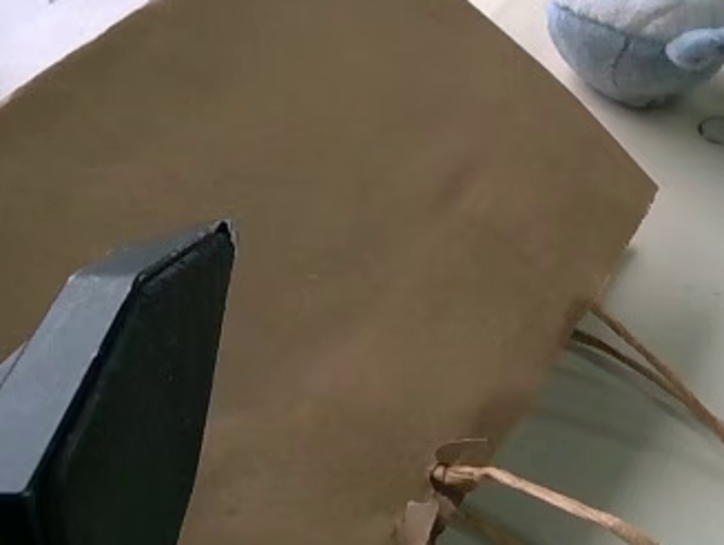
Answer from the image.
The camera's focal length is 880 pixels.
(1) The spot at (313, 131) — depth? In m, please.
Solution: The spot at (313, 131) sits about 0.240 m away.
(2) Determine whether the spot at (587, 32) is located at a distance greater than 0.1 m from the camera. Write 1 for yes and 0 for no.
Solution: 1
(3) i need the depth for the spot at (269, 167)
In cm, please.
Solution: The camera is 23.1 cm from the spot at (269, 167).
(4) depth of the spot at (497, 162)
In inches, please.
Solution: I'd estimate 10.3 in.
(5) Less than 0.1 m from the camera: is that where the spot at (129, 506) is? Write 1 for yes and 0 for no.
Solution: 1
